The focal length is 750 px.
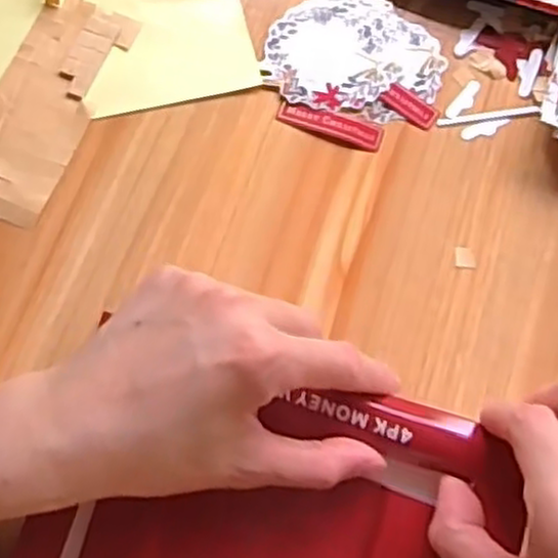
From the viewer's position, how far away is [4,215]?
385 mm

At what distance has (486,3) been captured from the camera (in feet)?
1.434

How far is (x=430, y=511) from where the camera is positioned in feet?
1.116

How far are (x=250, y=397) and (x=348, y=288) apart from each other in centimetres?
11.5

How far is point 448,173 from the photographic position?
41.3 cm

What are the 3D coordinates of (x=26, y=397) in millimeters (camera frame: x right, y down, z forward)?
(-102, 47, 303)

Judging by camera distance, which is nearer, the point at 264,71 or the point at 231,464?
the point at 231,464

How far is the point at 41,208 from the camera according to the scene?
0.389 meters

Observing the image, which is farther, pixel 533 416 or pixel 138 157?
pixel 138 157

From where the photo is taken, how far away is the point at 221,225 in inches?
15.62

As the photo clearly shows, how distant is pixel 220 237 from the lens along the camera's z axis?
395 mm

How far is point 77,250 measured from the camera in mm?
387

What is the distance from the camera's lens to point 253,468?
1.041 ft

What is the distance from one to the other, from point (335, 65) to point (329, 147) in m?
0.050

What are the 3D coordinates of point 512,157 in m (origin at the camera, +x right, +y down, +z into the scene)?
(0.125, -0.068, 0.418)

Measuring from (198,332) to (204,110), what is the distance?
0.525 feet

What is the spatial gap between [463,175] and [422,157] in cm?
2.3

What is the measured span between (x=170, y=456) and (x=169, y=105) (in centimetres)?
19.7

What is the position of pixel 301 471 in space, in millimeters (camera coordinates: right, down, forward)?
(7, 75, 324)

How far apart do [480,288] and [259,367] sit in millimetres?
156
